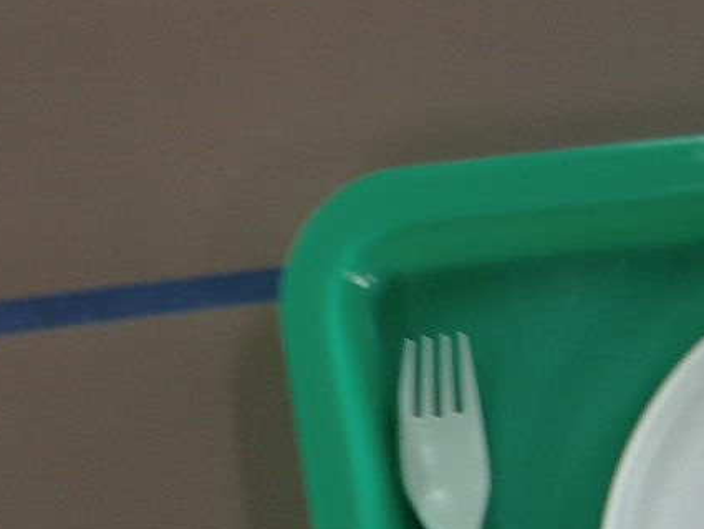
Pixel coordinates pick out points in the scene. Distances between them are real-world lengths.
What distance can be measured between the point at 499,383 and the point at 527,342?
0.015m

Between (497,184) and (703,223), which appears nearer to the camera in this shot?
(497,184)

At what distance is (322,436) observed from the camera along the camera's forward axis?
7.49 inches

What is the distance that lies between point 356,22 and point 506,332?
101mm

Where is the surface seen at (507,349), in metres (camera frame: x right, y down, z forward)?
(0.045, 0.025, 0.224)

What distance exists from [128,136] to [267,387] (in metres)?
0.084

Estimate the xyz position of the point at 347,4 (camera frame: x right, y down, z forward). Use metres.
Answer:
(-0.001, -0.076, 0.230)

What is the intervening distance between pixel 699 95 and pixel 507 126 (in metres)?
0.058

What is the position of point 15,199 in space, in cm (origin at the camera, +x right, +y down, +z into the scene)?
(-9.8, -1.9, 22.5)

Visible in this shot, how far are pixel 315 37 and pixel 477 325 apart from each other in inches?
3.82

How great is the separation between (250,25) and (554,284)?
117 mm

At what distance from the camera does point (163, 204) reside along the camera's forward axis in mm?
225

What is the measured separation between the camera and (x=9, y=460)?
220 mm

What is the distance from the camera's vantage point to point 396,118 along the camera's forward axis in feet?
0.750

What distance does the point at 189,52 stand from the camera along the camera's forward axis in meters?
0.228

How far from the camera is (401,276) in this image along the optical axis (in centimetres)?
22.4

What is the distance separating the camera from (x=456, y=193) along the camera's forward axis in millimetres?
195

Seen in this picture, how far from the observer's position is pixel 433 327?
0.223 metres

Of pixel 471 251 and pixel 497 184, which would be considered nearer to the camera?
pixel 497 184

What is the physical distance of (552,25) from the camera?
0.231 m

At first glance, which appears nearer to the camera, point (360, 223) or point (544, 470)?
point (360, 223)
